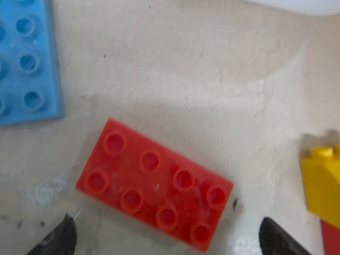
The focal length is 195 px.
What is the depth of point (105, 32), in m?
0.106
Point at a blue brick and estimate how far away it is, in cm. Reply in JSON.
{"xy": [16, 52], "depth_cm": 9.1}
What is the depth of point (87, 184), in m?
0.081
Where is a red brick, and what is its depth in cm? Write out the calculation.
Location: (154, 185)
Opposite edges: (92, 153), (220, 217)
Size in the image = √((220 − 92)² + (217 − 153)²) = 143 px
Physical size ≈ 6.5 cm
Distance = focal length × physical size ÷ size in the image = 195 × 6.5 ÷ 143 = 8.9 cm
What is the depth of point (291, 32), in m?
0.118
